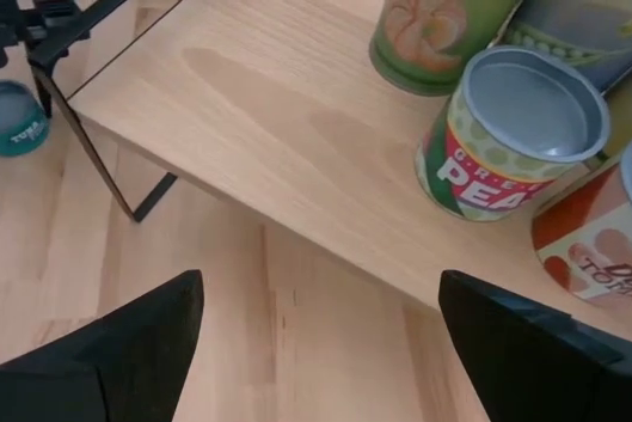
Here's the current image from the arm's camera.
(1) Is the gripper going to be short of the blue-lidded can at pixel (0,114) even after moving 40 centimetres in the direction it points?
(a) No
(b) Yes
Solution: a
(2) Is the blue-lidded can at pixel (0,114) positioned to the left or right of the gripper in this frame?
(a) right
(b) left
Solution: b
